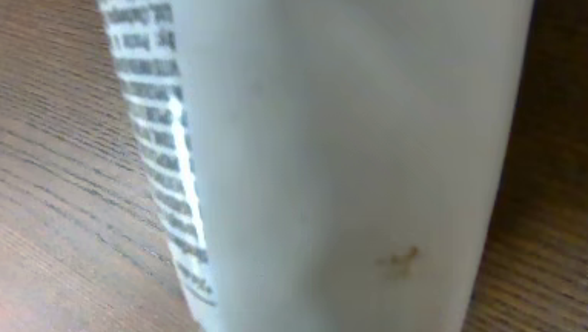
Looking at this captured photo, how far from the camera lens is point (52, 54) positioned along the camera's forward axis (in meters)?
0.15

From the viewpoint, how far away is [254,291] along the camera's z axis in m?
0.06

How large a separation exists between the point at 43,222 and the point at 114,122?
67 millimetres

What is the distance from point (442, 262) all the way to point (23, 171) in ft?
0.53

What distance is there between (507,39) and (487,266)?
0.04m

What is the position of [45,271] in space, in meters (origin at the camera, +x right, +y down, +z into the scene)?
(-0.094, 0.040, 0.196)

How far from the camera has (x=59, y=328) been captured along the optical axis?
0.21 meters

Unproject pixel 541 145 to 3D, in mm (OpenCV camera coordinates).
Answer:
(39, -3, 76)

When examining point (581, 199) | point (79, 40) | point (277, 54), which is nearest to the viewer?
point (277, 54)

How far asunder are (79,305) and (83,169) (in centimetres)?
6.2

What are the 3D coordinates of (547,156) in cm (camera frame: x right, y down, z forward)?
(4.0, -0.2, 7.6)

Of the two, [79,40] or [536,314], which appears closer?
[536,314]

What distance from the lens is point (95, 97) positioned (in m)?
0.14

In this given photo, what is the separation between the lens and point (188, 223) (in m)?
0.06

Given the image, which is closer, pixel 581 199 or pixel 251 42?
pixel 251 42

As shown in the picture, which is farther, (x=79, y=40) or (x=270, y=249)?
(x=79, y=40)

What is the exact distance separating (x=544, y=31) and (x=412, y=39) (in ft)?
0.10

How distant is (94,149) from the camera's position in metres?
0.15

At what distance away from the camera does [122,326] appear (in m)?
0.17

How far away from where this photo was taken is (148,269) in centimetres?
15.3

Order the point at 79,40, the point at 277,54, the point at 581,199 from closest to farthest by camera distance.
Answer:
the point at 277,54
the point at 581,199
the point at 79,40

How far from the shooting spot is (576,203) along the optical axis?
2.96 inches

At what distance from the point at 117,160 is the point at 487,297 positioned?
0.344 feet
